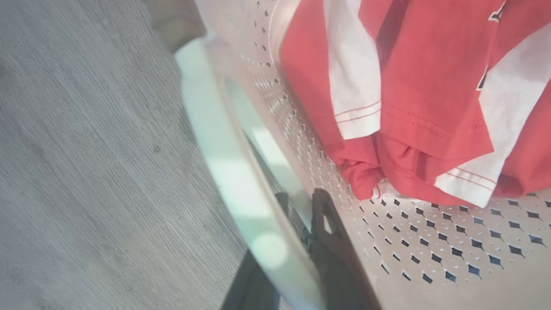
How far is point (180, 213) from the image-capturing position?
444 mm

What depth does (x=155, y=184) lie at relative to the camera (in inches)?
17.12

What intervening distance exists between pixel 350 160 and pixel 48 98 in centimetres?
43.0

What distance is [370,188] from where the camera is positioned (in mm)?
200

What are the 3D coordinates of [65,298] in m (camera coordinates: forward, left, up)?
(0.493, 0.350, -0.239)

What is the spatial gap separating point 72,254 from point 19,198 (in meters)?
0.11

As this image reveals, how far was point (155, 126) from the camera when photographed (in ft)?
1.36

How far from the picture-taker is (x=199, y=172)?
0.43 m

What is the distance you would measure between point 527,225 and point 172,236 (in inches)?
17.44

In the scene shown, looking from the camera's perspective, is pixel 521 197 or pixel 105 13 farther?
pixel 105 13

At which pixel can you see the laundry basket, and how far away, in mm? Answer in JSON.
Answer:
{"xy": [460, 298], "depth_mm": 141}

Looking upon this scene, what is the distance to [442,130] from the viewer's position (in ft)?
0.51

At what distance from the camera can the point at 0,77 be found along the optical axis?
0.41 meters

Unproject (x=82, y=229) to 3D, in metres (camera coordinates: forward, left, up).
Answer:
(0.459, 0.294, -0.115)

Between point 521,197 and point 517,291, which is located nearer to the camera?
point 517,291

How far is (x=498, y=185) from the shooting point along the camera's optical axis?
0.18m

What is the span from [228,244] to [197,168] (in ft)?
0.43
